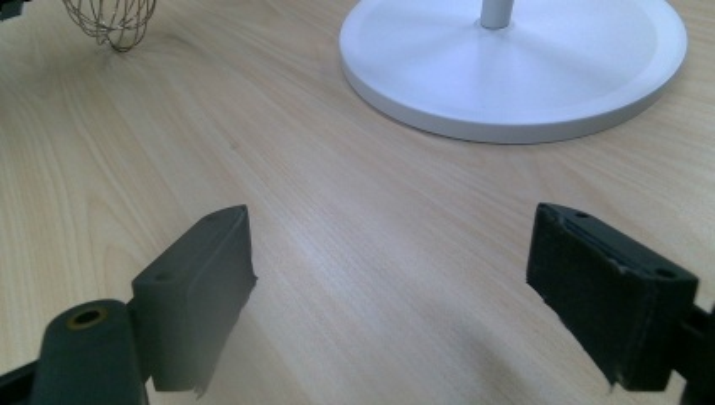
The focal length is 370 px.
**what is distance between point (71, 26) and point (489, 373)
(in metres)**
approximately 0.462 meters

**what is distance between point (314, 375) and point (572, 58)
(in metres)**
approximately 0.216 meters

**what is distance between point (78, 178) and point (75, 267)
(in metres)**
approximately 0.067 meters

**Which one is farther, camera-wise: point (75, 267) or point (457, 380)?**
point (75, 267)

